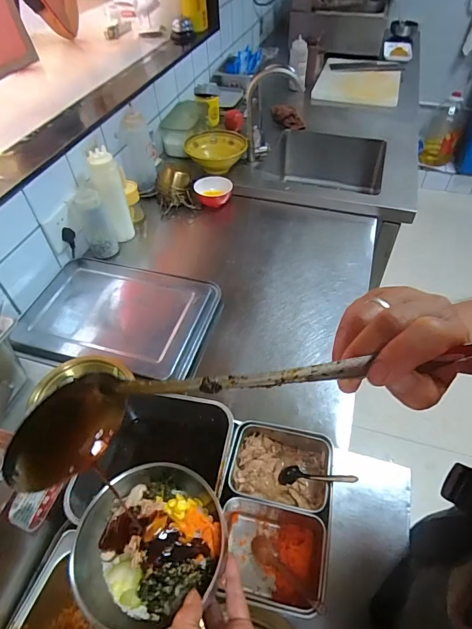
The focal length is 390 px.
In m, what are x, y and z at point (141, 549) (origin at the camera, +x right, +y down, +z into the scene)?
(-0.082, 0.204, 0.337)

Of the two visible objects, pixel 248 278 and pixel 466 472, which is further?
pixel 248 278

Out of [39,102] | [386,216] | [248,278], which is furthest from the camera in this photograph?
[39,102]

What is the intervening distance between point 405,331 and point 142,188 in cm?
105.9

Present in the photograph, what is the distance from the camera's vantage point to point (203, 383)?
212mm

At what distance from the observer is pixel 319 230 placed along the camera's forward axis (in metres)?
1.038

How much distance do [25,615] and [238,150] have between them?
113.2 cm

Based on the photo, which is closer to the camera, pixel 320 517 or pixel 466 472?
pixel 466 472

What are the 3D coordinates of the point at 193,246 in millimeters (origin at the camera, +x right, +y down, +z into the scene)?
(-121, -194, 1103)

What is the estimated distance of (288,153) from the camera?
1.371 meters

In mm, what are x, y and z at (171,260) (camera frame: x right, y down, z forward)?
(-180, -151, 1091)

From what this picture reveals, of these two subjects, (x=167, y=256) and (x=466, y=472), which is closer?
(x=466, y=472)

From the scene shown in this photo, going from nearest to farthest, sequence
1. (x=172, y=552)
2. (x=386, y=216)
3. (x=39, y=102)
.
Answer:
1. (x=172, y=552)
2. (x=386, y=216)
3. (x=39, y=102)

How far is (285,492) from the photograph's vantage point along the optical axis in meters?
0.555

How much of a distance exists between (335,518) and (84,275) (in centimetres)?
70.1

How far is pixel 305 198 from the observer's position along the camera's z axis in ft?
3.592

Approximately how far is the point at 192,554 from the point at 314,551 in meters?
0.234

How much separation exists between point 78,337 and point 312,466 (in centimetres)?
49.6

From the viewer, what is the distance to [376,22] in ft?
5.975

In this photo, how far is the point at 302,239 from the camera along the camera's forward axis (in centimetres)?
100.7

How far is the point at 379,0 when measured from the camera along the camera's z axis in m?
1.804

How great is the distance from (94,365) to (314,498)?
427 mm

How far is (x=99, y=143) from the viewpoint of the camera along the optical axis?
0.928 m
